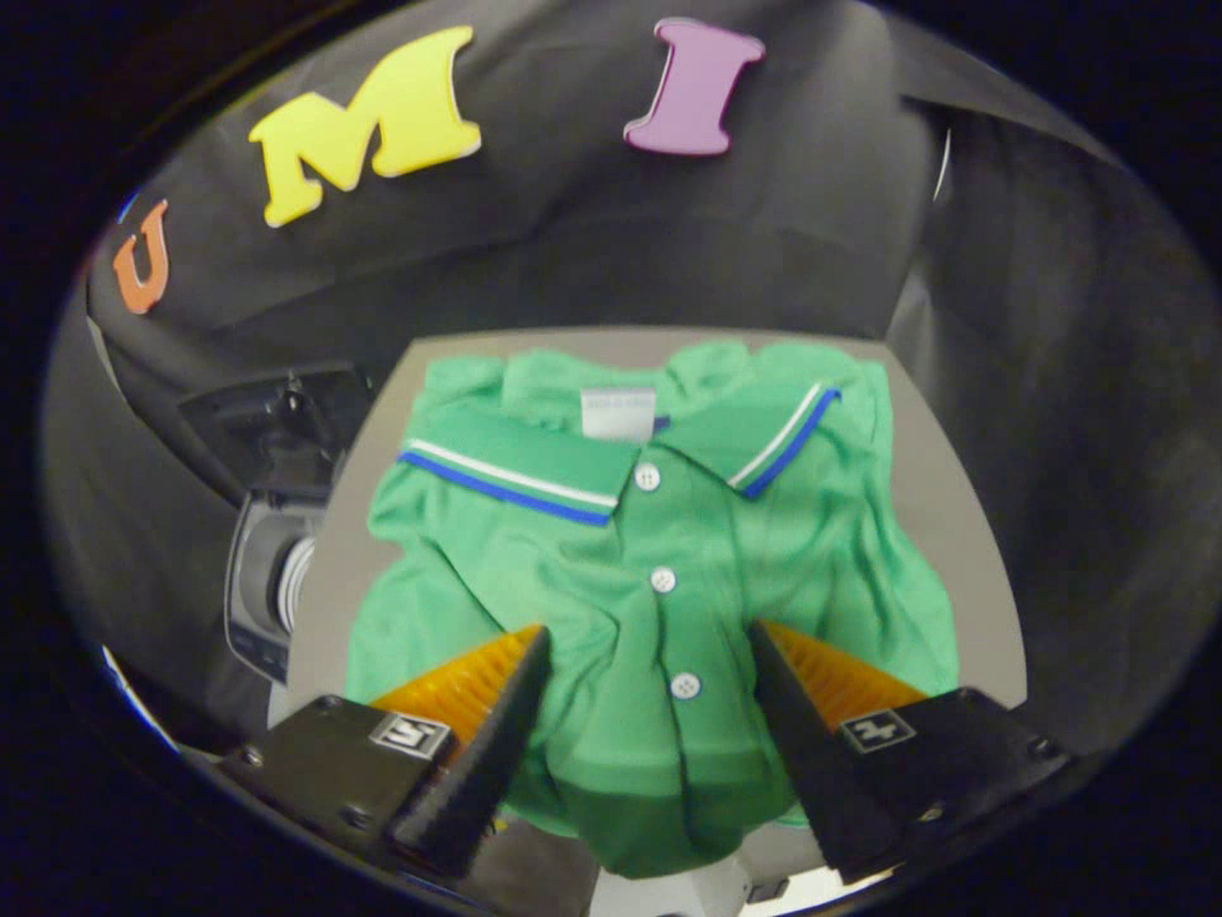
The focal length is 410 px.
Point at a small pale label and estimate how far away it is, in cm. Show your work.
Pixel: (620, 409)
Opposite edges: (582, 415), (654, 415)
Size in pixels = 654 - 582 = 72 px
Physical size: about 3.0 cm
Depth = focal length * physical size / size in pixels = 410 * 3.0 / 72 = 17.1 cm
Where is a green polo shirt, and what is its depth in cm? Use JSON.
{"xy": [648, 564], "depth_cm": 14.1}
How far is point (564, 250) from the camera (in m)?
0.509
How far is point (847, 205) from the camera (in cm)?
40.1
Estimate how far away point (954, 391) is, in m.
0.454
